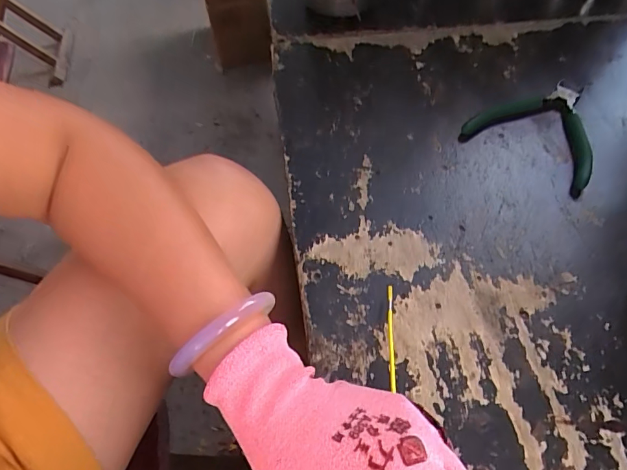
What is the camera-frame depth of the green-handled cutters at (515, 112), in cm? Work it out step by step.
Edge pixels: (465, 122), (588, 184)
True size parallel to the image plane ~ 14.2 cm
Apparent size = sqrt((588 - 465)**2 + (184 - 122)**2) = 138 px
Focal length ~ 450 px
Distance = focal length * true size / apparent size = 450 * 14.2 / 138 = 46.3 cm
